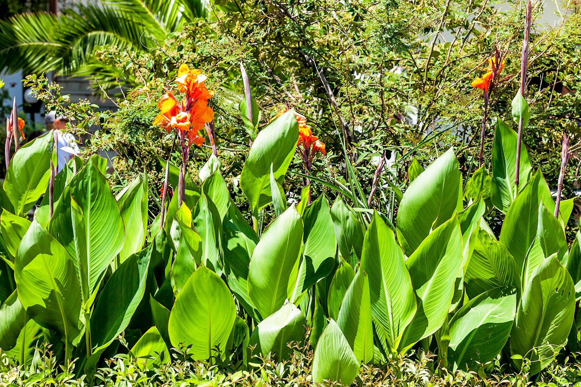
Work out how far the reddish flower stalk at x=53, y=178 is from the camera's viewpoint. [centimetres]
Approx. 240.2 cm
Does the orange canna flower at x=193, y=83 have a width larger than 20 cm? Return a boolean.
False
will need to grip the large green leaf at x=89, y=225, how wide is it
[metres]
Approx. 0.231 m
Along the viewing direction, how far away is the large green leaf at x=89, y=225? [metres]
Approx. 2.336 m
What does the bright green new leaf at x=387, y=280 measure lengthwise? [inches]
Approx. 15.7 in
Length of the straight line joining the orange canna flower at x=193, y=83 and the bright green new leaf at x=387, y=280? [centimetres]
Approx. 85.5 cm
